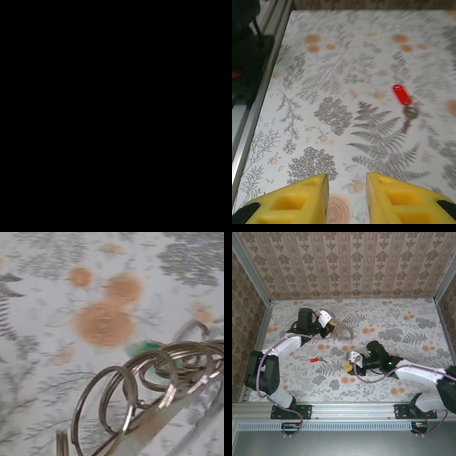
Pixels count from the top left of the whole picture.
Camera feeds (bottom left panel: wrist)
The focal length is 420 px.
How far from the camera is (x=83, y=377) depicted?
1.007ft

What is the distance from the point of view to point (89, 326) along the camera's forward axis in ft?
1.099

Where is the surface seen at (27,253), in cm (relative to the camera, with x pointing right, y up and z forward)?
(-7.7, 8.3, 38.1)

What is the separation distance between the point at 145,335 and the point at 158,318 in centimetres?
2.1

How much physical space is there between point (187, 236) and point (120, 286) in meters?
0.091

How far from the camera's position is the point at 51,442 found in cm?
27.6

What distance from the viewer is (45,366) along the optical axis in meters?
0.311

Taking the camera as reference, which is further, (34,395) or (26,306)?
(26,306)

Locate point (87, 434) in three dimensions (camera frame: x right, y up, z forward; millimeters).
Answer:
(-17, -60, 281)

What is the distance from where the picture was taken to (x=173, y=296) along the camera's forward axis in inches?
14.14

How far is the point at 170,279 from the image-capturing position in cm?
37.0

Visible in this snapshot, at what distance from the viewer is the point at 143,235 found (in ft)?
1.322

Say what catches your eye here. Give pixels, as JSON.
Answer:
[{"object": "keyring", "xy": [156, 380]}]

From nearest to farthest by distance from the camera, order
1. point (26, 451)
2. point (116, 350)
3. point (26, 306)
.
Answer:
point (26, 451), point (116, 350), point (26, 306)

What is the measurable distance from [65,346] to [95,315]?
0.127 feet

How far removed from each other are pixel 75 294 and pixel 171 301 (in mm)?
79

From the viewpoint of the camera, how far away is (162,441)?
0.283 meters

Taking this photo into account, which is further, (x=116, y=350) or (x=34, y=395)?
(x=116, y=350)
